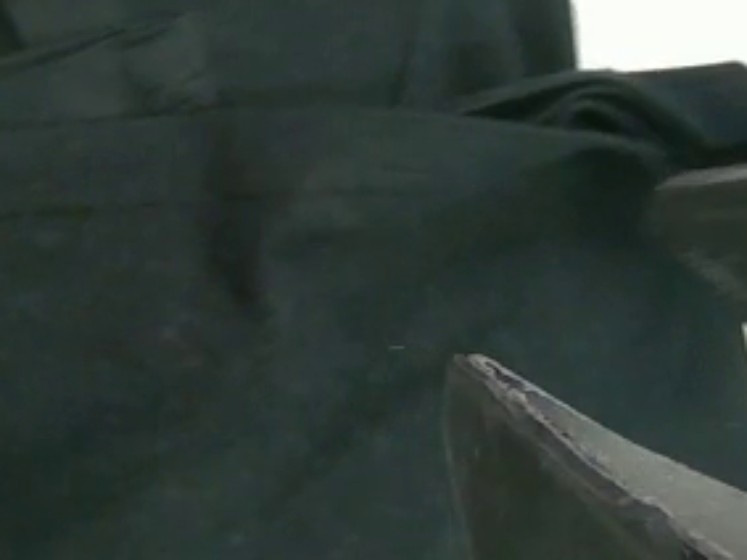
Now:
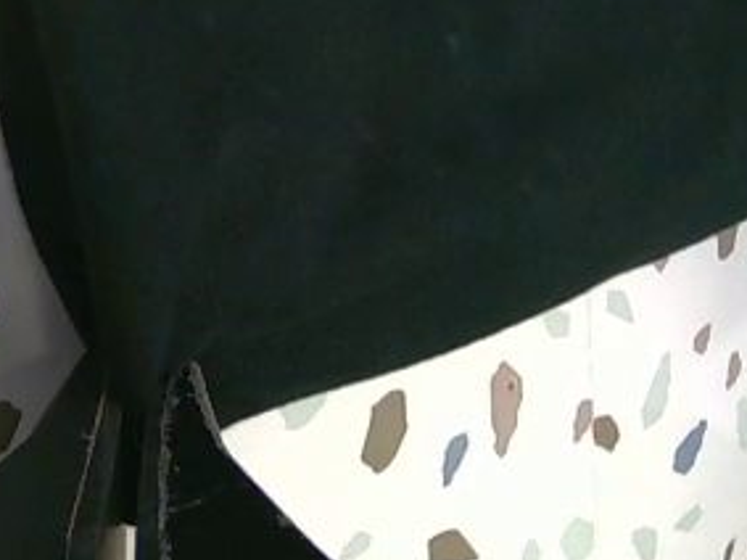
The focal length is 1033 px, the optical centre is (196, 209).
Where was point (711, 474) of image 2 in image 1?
out of view
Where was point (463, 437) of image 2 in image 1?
out of view
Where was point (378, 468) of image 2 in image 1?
out of view
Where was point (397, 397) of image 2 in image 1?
out of view
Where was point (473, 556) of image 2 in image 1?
out of view
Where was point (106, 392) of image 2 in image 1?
on the gripper
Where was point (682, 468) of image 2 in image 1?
out of view
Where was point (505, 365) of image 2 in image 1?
out of view
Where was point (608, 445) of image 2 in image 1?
out of view
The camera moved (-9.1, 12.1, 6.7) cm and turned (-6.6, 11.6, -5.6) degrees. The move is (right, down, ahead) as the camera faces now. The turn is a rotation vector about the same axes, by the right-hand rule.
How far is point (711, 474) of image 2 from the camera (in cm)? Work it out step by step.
Match in image 1: out of view, so can't triangulate
Depth ≈ 29.0 cm
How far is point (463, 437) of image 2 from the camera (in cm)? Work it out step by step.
Match in image 1: out of view, so can't triangulate
Depth ≈ 21.2 cm
